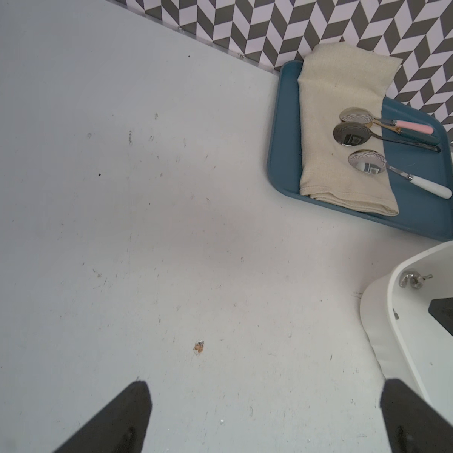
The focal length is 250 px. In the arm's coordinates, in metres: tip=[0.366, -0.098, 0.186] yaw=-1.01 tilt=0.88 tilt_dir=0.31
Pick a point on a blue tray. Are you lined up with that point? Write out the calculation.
Blue tray: at (429, 216)
Spot straight below the gripper: (194, 354)
Offset right in the image: about 0.346 m
Offset up in the image: about 0.180 m
Image right, in the arm's axes = (cos(yaw), sin(yaw)) = (cos(-1.01), sin(-1.01)) = (0.532, -0.847)
Image up, in the arm's axes = (-sin(yaw), cos(yaw)) = (0.847, 0.532)
Move = offset right * image right + offset up * image up = 0.346 * (0.532, -0.847) + 0.180 * (0.847, 0.532) = (0.337, -0.197) m
Goal = tip + move = (0.366, -0.098) + (0.337, -0.197) = (0.703, -0.295) m
Distance to move = sqrt(0.337^2 + (-0.197)^2) = 0.390 m
Lined up (within 0.02 m)? 0.390 >= 0.02, so no
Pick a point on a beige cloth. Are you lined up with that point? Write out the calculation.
Beige cloth: at (346, 76)
Spot straight below the gripper: (194, 354)
Offset right in the image: about 0.199 m
Offset up in the image: about 0.364 m
Image right, in the arm's axes = (cos(yaw), sin(yaw)) = (cos(-1.01), sin(-1.01)) = (0.532, -0.847)
Image up, in the arm's axes = (-sin(yaw), cos(yaw)) = (0.847, 0.532)
Move = offset right * image right + offset up * image up = 0.199 * (0.532, -0.847) + 0.364 * (0.847, 0.532) = (0.414, 0.025) m
Goal = tip + move = (0.366, -0.098) + (0.414, 0.025) = (0.780, -0.073) m
Distance to move = sqrt(0.414^2 + 0.025^2) = 0.415 m
Lined up (within 0.02 m)? 0.415 >= 0.02, so no
